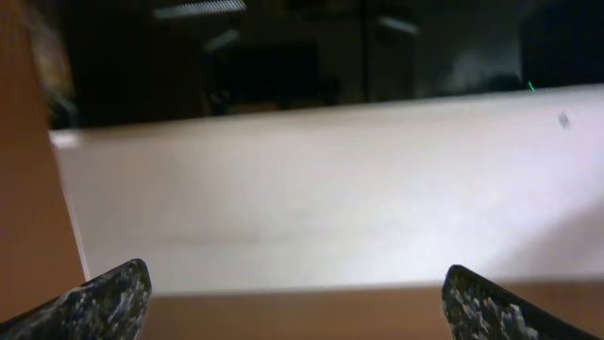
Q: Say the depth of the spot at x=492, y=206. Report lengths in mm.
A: Close to 630 millimeters.
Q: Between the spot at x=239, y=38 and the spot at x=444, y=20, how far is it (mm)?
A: About 430 millimeters.
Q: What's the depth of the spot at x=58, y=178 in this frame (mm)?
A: Depth: 638 millimeters.
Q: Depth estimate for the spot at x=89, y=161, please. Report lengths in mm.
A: Roughly 666 millimeters.
